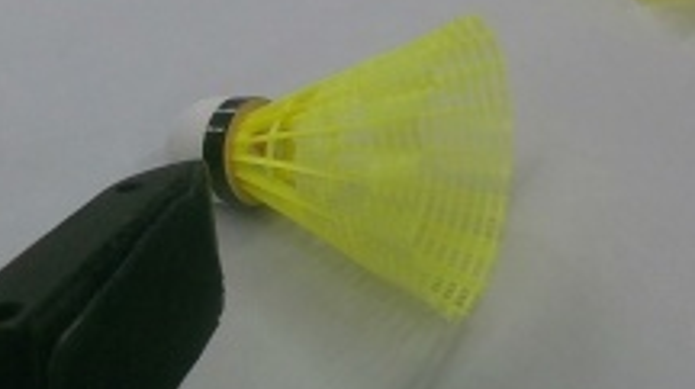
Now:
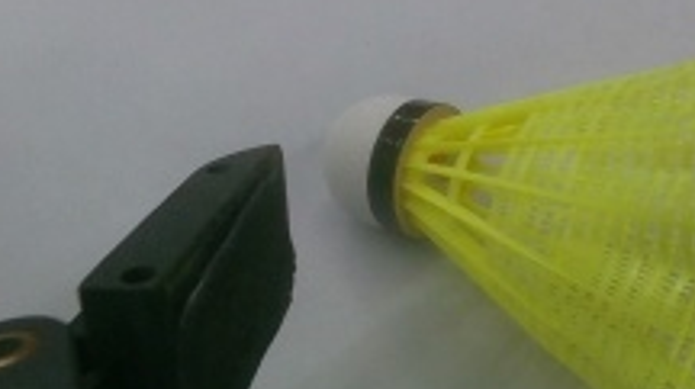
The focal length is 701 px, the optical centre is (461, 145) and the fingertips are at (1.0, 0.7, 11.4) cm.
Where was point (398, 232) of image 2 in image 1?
[235, 200]
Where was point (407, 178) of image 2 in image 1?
[234, 153]
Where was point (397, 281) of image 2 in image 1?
[236, 243]
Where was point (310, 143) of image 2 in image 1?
[152, 143]
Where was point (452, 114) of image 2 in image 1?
[265, 103]
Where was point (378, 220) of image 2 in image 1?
[217, 194]
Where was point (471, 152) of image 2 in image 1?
[279, 124]
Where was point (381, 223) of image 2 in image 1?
[220, 196]
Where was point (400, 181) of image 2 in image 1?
[229, 157]
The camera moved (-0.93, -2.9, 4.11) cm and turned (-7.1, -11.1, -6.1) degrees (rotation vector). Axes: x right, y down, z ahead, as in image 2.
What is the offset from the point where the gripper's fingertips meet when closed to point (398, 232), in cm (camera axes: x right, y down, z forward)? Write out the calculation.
Match in image 1: (235, 200)
Lens distortion: small
Corrected for the turn = (235, 200) rotated by (7.1, 11.1, 6.1) degrees = (378, 96)
Parallax in y = 96 - 232 = -136 px
Pixels from centre = 96 - 145 = -49 px
Depth = (focal length * move down - pixels from centre * move ahead) / parallax = (701 * (-2.9) - (-49) * 4.11) / (-136) = (-2032.9 - (-201.39)) / (-136) = -1831.51 / (-136) = 13.5 cm
Right of the camera = (x - centre x) * depth / focal length = (398 - 461) * 13.5 / 701 = -1.2 cm
Down from the camera = (y - centre y) * depth / focal length = (232 - 145) * 13.5 / 701 = 1.7 cm
Offset = (right, down, depth) - fingertips = (-1.2, 1.7, 13.5) - (1.0, 0.7, 11.4) = (-2.2, 1.0, 2.1) cm
Would closing now pinch that exact spot? no
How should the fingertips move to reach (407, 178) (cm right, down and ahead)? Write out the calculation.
Match in image 1: (234, 153)
Lens distortion: small
Corrected for the turn = (234, 153) rotated by (7.1, 11.1, 6.1) degrees = (381, 51)
Parallax in y = 51 - 178 = -127 px
Pixels from centre = 51 - 145 = -94 px
Depth = (focal length * move down - pixels from centre * move ahead) / parallax = (701 * (-2.9) - (-94) * 4.11) / (-127) = (-2032.9 - (-386.34)) / (-127) = -1646.56 / (-127) = 13.0 cm
Right of the camera = (x - centre x) * depth / focal length = (407 - 461) * 13.0 / 701 = -1.0 cm
Down from the camera = (y - centre y) * depth / focal length = (178 - 145) * 13.0 / 701 = 0.6 cm
Offset = (right, down, depth) - fingertips = (-1.0, 0.6, 13.0) - (1.0, 0.7, 11.4) = (-2.0, -0.1, 1.6) cm
Would closing now pinch that exact spot? no
